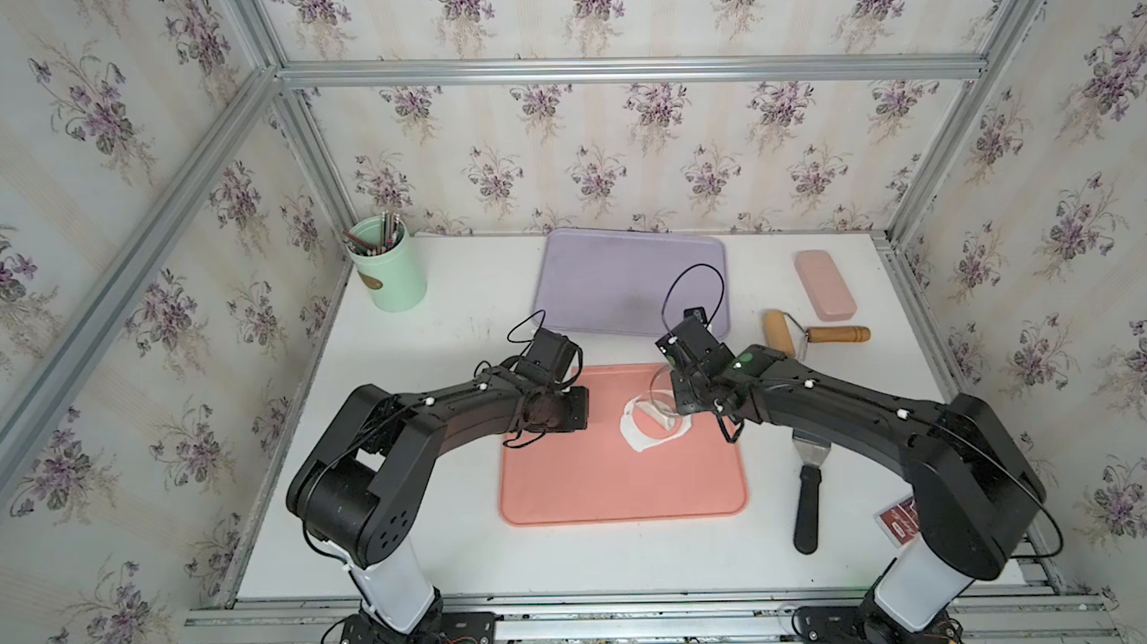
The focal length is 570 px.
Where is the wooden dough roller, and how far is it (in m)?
(815, 332), 1.040 m
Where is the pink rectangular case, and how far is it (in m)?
(830, 295), 1.108 m
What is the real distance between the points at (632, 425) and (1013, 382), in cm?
64.0
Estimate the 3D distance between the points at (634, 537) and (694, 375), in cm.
29.8
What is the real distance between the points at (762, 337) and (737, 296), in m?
0.109
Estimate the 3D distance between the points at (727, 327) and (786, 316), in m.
0.113
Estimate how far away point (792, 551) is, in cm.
82.3
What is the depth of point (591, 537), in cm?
83.9
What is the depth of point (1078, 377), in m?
0.837
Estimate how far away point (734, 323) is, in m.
1.074
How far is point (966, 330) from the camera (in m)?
1.069
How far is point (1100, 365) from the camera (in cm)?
79.6
